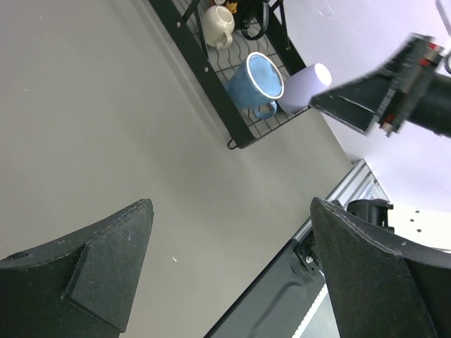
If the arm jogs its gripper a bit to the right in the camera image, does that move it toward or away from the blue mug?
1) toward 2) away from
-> 1
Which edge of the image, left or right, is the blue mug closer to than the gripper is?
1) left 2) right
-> 2
